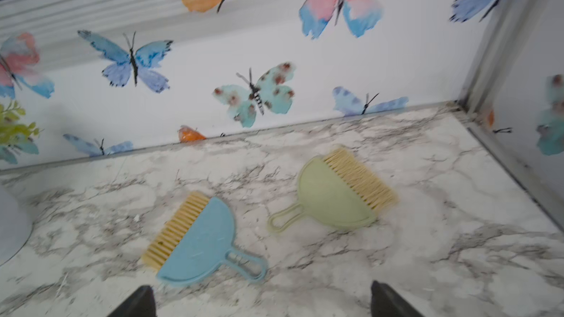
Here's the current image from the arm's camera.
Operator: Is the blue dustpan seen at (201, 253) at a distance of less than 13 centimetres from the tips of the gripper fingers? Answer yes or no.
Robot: no
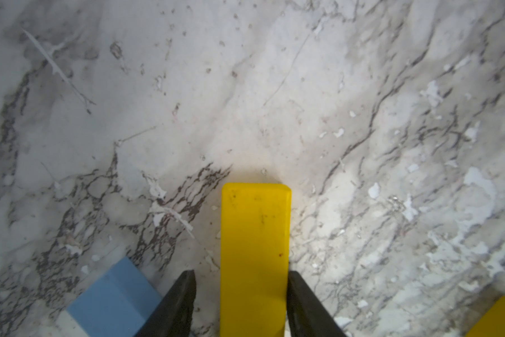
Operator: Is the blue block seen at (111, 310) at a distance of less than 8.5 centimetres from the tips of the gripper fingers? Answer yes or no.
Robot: yes
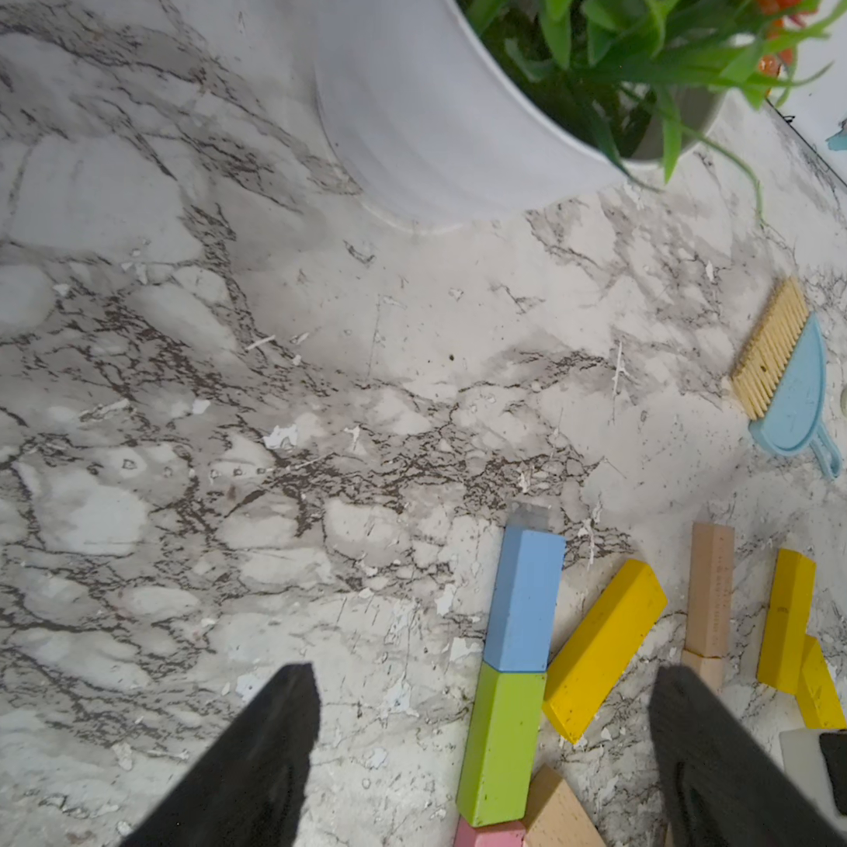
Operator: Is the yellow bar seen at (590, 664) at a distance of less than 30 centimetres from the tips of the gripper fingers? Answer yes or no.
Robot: yes
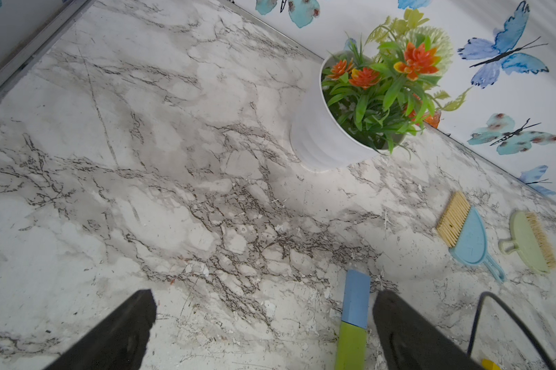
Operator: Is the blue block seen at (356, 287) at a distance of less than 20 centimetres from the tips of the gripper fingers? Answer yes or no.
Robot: no
